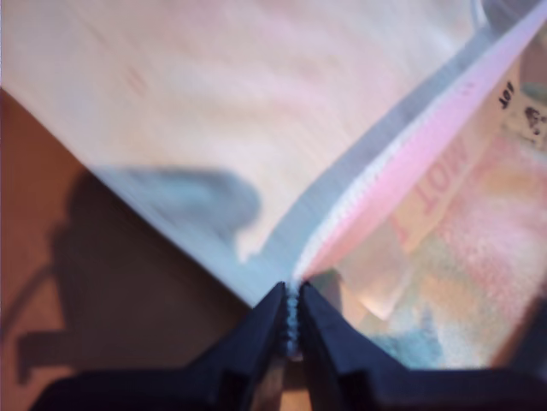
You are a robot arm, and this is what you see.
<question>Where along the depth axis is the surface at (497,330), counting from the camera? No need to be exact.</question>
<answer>I'd say 20 centimetres.</answer>
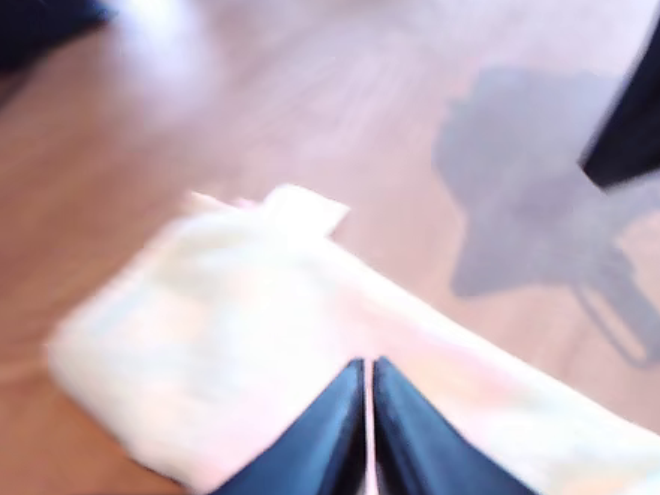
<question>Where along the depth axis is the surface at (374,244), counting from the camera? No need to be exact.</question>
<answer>I'd say 33 centimetres.</answer>
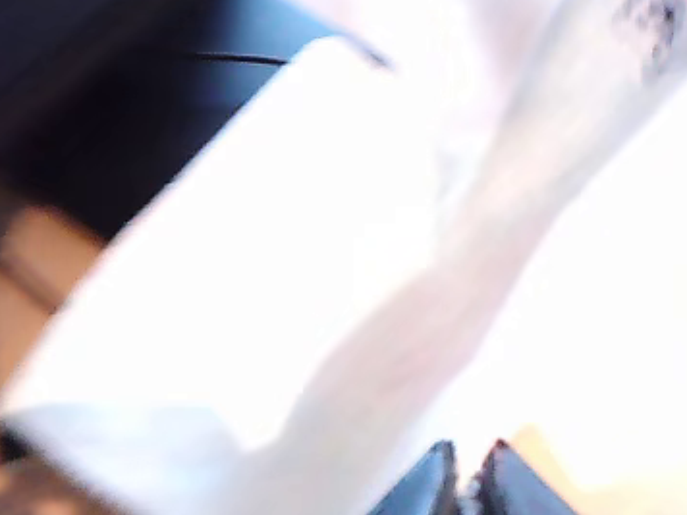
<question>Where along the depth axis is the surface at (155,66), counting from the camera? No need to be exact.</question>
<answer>I'd say 50 centimetres.</answer>
